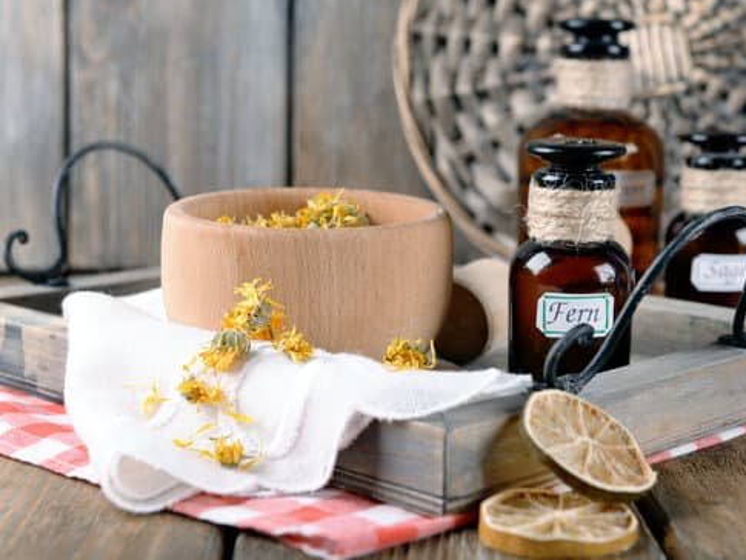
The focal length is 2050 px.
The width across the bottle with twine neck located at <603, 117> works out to 6 cm.
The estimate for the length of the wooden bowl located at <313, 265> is 12 cm.
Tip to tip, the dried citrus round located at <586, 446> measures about 5 cm.
